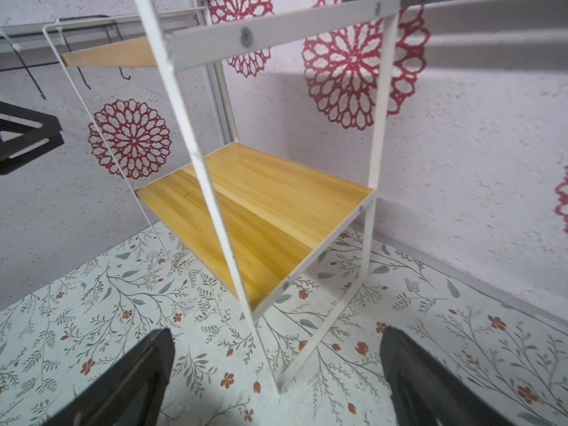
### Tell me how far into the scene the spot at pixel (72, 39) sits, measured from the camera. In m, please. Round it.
Approx. 0.40m

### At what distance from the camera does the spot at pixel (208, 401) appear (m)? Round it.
Approx. 0.29m

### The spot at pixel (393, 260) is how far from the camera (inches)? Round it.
Approx. 17in

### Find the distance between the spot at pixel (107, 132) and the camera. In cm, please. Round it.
Approx. 51cm

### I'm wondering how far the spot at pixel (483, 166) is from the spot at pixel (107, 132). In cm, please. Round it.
Approx. 69cm

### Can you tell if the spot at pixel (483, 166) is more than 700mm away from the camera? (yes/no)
No

